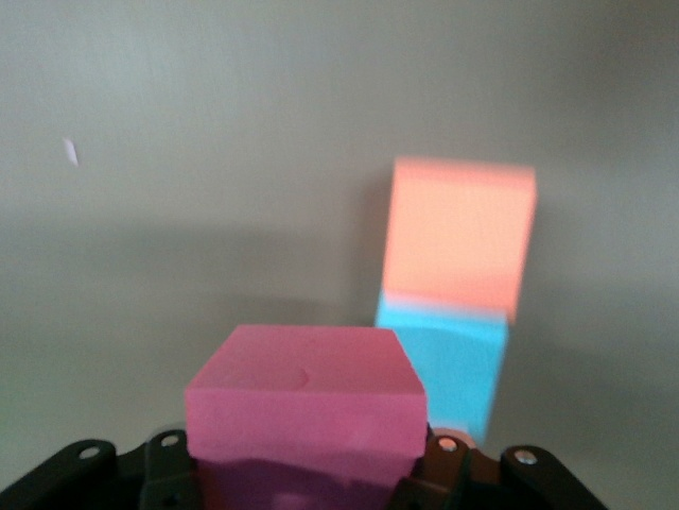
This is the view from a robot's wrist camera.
Input: Please determine how far apart the light blue block at [453, 350] and the pink block at [308, 414] are. In cm, please. A rough figure will do. Don't use digits.
Output: Eleven centimetres
Input: How wide does the hand have to open to take the orange block at [460, 215] in cm? A rough figure will do. Don't use digits.
Output: Six centimetres
Input: Can you tell how far the orange block at [460, 215] is from the camera in cm? A rough figure will do. Don't use digits.
Output: Eighteen centimetres
